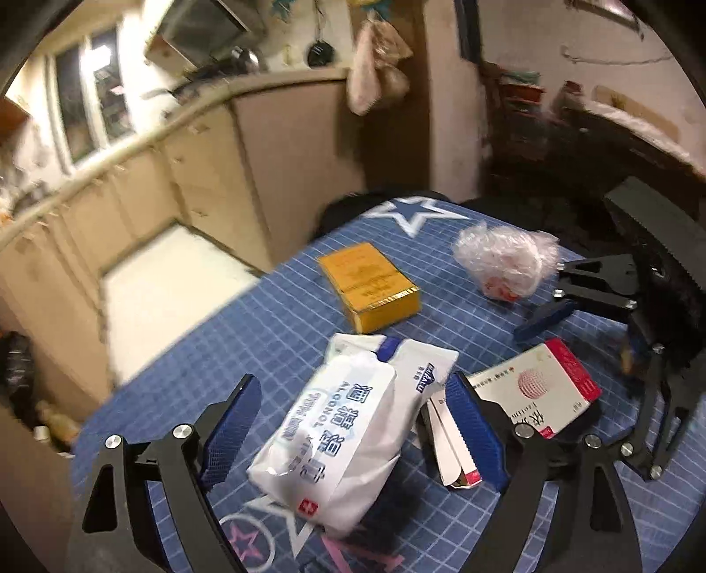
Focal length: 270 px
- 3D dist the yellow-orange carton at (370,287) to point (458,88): 115.8 cm
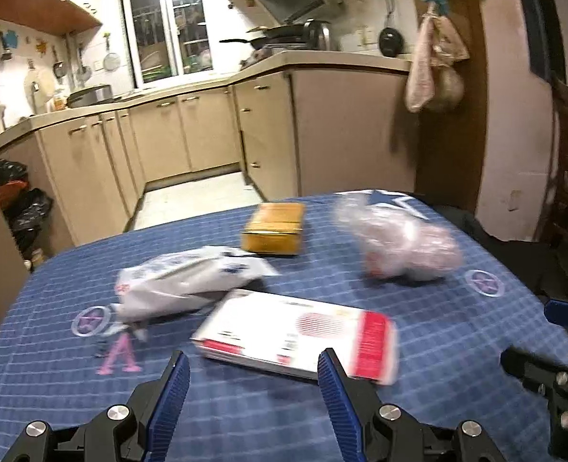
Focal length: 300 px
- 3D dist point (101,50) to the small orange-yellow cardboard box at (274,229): 278.1 cm
